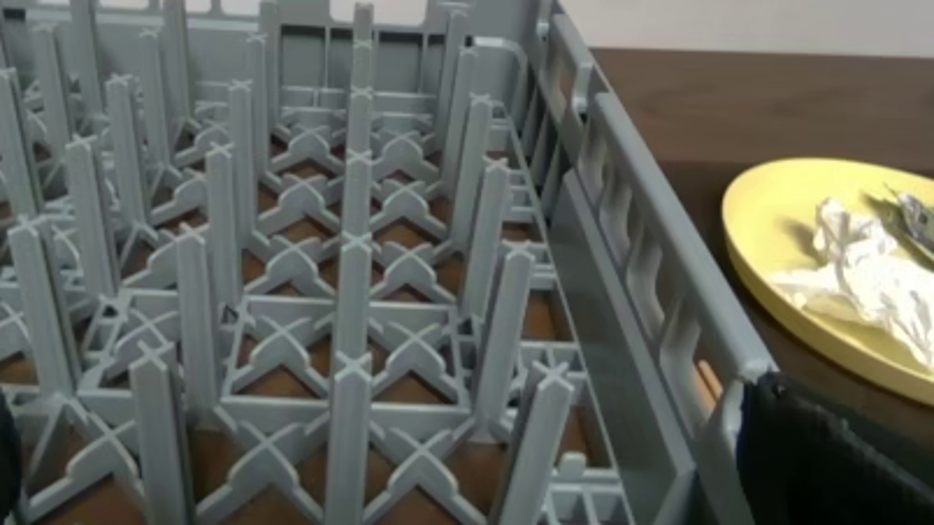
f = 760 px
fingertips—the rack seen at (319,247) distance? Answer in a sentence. Distance is 26.1 cm.
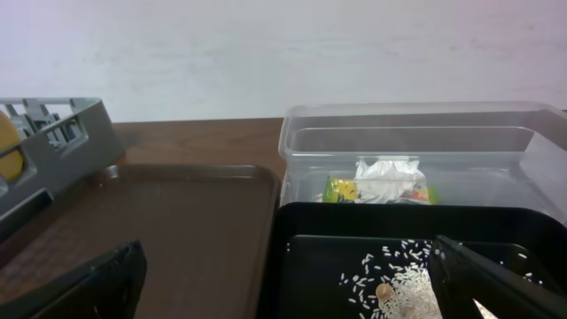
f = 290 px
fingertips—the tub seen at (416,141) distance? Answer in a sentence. Distance is 34.9 cm.
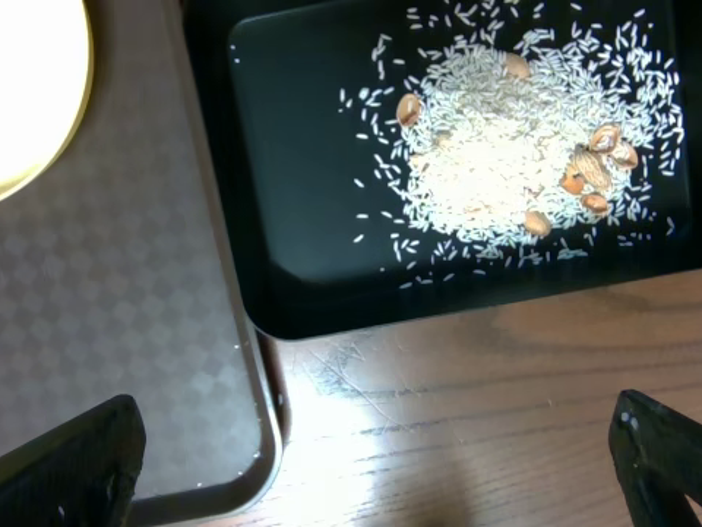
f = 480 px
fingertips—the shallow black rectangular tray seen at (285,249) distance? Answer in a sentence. Distance is 19.6 cm.
